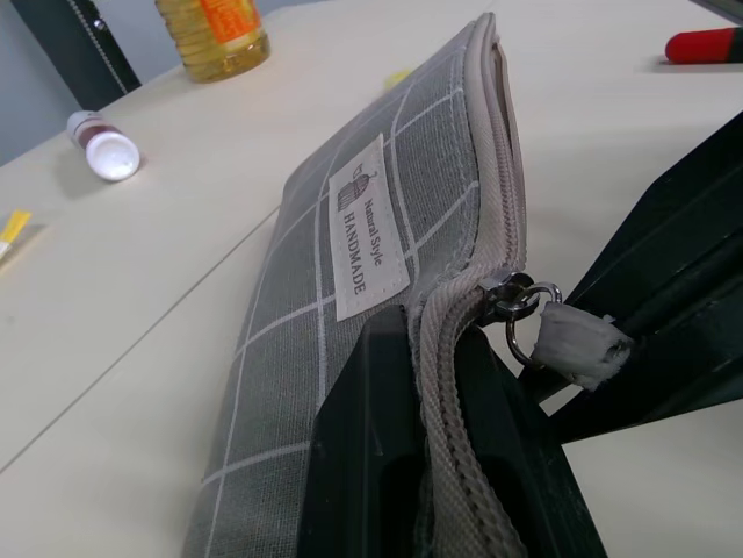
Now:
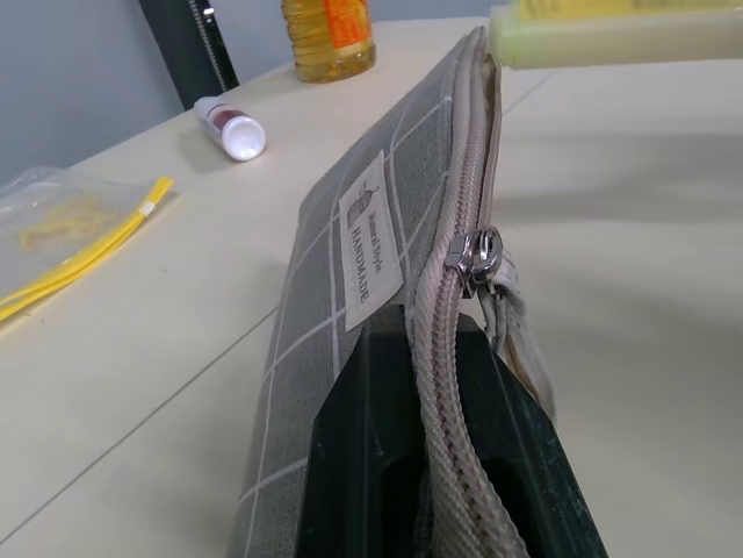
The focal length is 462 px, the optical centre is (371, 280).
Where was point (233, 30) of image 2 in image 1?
[127, 30]
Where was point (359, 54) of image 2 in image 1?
[250, 46]
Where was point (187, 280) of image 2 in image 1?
[36, 332]
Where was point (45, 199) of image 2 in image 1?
out of view
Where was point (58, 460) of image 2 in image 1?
out of view
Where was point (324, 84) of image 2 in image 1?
[215, 83]
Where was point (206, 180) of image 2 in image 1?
[76, 207]
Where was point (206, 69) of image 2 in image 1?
[102, 74]
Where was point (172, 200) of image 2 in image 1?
[36, 234]
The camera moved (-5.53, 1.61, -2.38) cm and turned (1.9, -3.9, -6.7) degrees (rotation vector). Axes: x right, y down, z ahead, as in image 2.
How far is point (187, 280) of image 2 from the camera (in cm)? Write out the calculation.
Same point in image 1: (36, 332)
Lens distortion: small
Corrected for the turn = (36, 332) rotated by (-1.9, 3.9, 6.7) degrees = (76, 309)
Parallax in x = 76 - 187 = -111 px
Pixels from centre = 76 - 371 = -295 px
Depth = (focal length * move right - pixels from centre * move ahead) / parallax = (462 * (-5.53) - (-295) * (-2.38)) / (-111) = (-2554.86 - 702.1) / (-111) = -3256.96 / (-111) = 29.3 cm
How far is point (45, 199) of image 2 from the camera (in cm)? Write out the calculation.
Same point in image 1: out of view, so can't triangulate
Depth ≈ 41.6 cm
